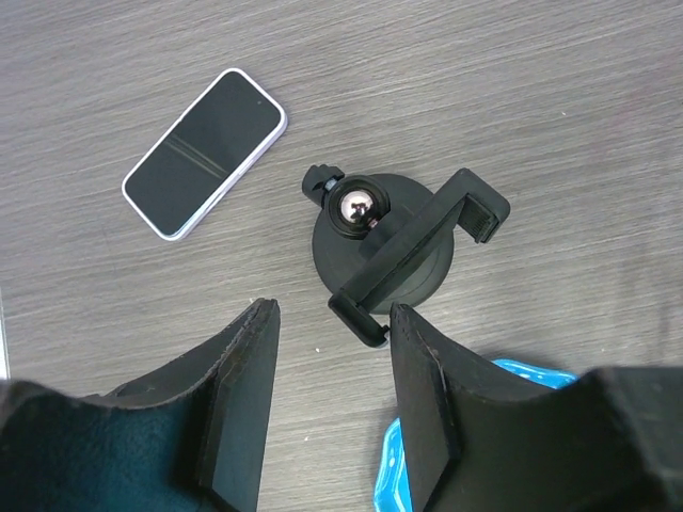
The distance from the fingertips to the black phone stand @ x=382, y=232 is 1.4 in.
